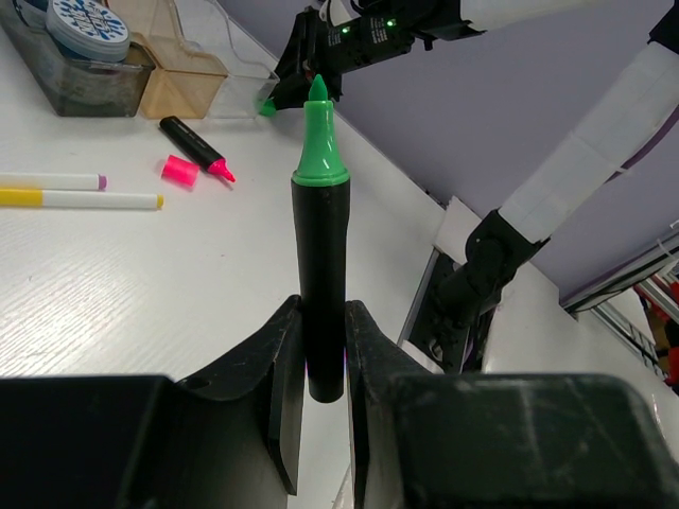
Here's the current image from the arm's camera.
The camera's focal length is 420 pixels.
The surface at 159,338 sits 307mm from the camera.
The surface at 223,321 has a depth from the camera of 346mm.
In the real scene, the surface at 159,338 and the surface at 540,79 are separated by 631mm, point to point.
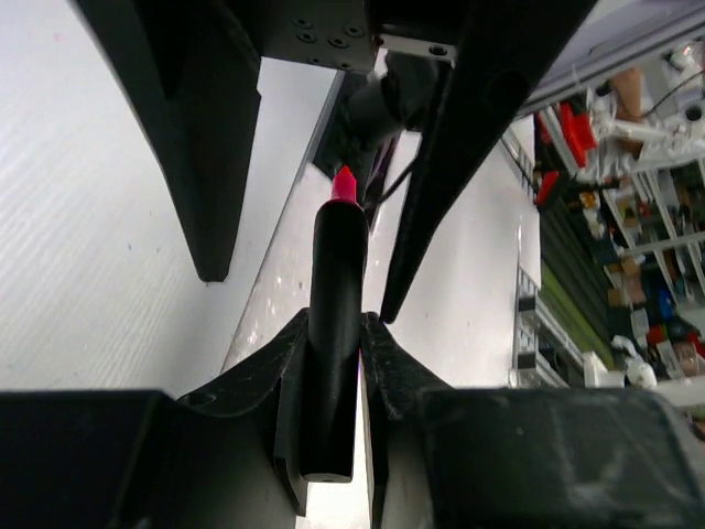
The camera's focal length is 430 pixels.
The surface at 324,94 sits 473mm from the camera.
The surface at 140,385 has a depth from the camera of 263mm.
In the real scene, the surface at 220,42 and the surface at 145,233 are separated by 210mm, point to point.
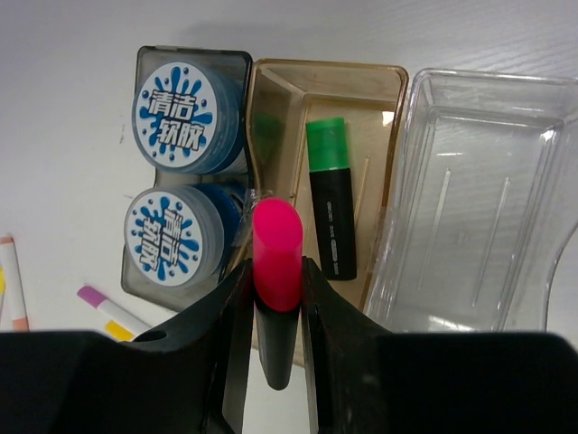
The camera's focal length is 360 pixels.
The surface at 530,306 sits 206mm from the camera.
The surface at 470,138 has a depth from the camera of 210mm.
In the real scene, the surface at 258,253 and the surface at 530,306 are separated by 179mm, point to point.
